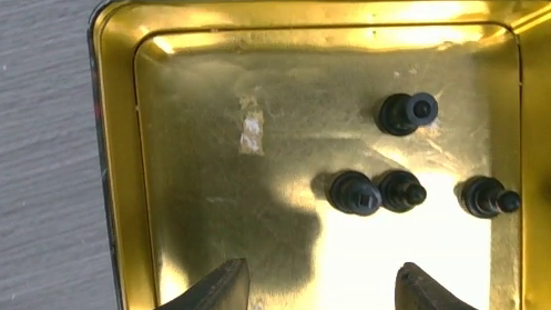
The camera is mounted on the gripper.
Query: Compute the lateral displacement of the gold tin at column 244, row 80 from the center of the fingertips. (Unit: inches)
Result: With respect to the gripper tips, the lateral displacement of the gold tin at column 244, row 80 is 1.3 in to the left.
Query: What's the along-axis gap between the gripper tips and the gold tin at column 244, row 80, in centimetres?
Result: Depth-wise, along the approach, the gold tin at column 244, row 80 lies in front of the fingers by 9.5 cm.
